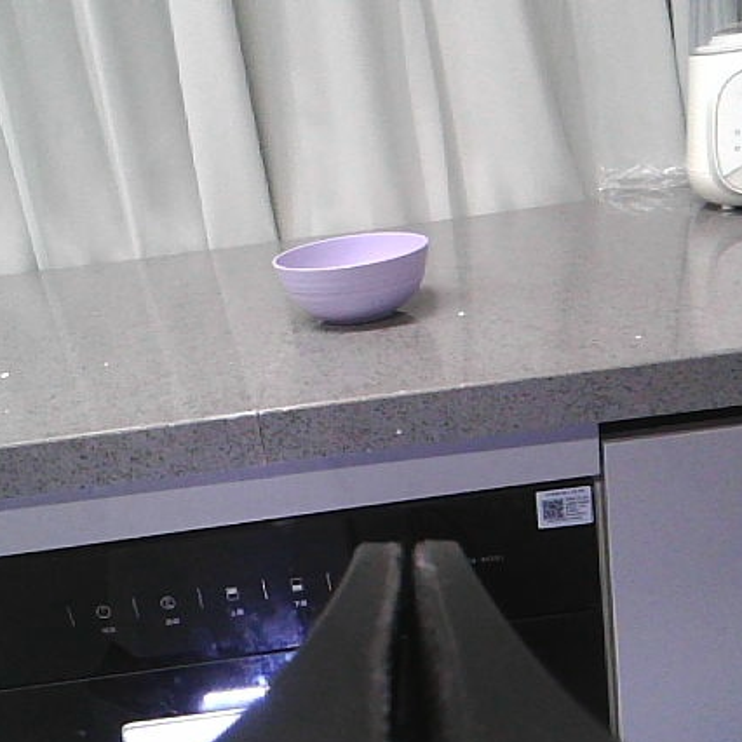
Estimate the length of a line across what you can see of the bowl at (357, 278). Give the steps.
Actual size ≈ 11.6 cm
Edge pixels: (284, 288), (424, 270)
Apparent size = √((424 - 284)² + (288 - 270)²) = 141 px
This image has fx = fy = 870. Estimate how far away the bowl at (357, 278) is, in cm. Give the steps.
Depth = focal length · actual size / apparent size = 870 · 11.6 / 141 = 71.6 cm
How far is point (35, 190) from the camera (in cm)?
114.4
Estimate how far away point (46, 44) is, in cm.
109.4
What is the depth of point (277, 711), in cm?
7.7
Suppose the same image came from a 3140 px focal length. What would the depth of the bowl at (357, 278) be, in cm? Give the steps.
Depth = focal length · actual size / apparent size = 3140 · 11.6 / 141 = 258.3 cm
